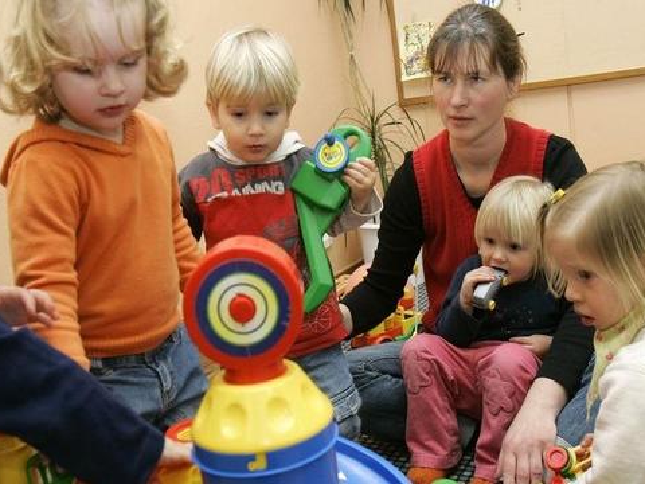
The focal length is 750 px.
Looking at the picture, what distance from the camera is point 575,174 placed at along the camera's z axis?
1382 mm

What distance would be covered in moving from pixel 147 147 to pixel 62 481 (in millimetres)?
433

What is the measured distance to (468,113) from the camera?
1336 mm

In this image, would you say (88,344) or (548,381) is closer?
(88,344)

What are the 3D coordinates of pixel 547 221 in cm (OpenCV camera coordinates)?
(28, -3, 94)

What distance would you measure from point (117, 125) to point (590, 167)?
1.84 m

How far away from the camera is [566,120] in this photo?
7.83 feet

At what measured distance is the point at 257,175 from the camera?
122 cm

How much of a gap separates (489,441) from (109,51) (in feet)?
2.81

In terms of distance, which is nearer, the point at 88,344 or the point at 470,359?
the point at 88,344

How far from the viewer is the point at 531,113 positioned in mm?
2427

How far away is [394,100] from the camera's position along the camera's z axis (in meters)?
2.66

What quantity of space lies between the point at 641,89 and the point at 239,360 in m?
2.01

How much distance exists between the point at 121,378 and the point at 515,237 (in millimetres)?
710

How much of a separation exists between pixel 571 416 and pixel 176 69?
0.76m

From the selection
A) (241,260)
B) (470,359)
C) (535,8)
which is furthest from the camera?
(535,8)

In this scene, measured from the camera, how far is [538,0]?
91.7 inches

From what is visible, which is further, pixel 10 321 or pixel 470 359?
pixel 470 359

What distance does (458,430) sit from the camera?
1.37 meters

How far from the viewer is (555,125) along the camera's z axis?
2405mm

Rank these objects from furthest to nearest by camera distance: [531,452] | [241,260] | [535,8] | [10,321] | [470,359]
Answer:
[535,8], [470,359], [531,452], [10,321], [241,260]

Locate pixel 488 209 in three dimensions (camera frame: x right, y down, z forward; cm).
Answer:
(28, -6, 130)

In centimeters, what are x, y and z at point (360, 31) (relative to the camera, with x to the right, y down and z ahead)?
(13, -74, 265)
